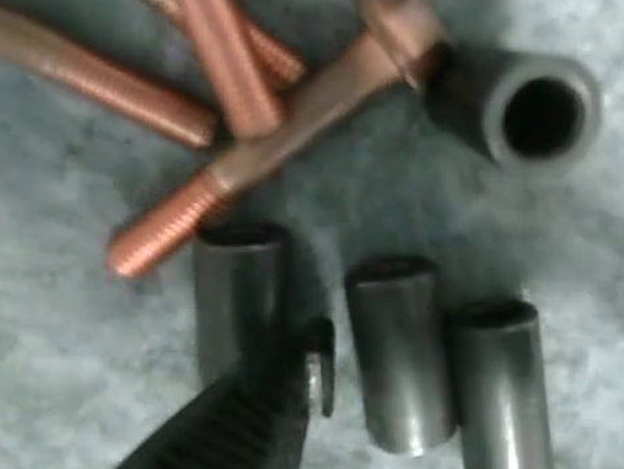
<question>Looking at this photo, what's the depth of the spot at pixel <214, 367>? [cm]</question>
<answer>11.5cm</answer>
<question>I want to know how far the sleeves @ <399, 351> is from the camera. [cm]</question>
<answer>11.0cm</answer>
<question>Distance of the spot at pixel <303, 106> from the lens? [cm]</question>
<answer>10.8cm</answer>
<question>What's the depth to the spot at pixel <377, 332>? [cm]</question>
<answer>11.1cm</answer>
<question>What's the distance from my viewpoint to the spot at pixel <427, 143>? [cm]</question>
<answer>11.4cm</answer>
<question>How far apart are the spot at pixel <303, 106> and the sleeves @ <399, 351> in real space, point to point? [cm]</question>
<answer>4.8cm</answer>
